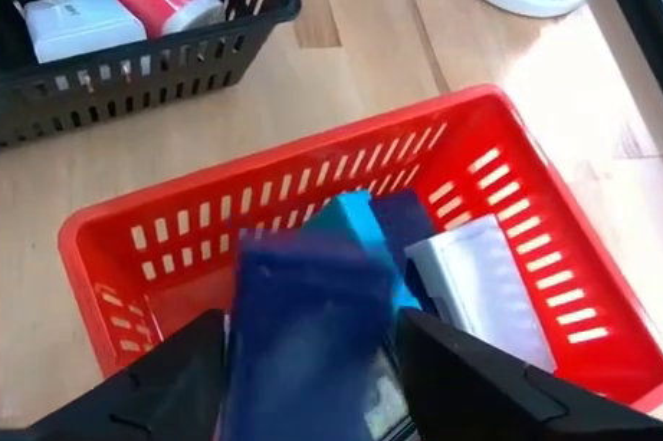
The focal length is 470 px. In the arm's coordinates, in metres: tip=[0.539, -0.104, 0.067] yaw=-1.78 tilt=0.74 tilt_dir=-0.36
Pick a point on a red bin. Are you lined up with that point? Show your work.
Red bin: pixel (494, 142)
Spot straight below the gripper: (320, 332)
Gap right in the image ≈ 0.072 m
Gap up in the image ≈ 0.076 m
Image right, in the arm's axes = (cos(yaw), sin(yaw)) = (cos(-1.78), sin(-1.78)) = (-0.208, -0.978)
Image up, in the arm's axes = (-sin(yaw), cos(yaw)) = (0.978, -0.208)
Move = gap right × image right + gap up × image up = 0.072 × (-0.208, -0.978) + 0.076 × (0.978, -0.208) = (0.059, -0.086) m
Goal = tip + move = (0.539, -0.104) + (0.059, -0.086) = (0.598, -0.190) m
Distance to move = √(0.059² + (-0.086)²) = 0.104 m
Lined up (within 0.02 m)? 0.104 ≥ 0.02, so no
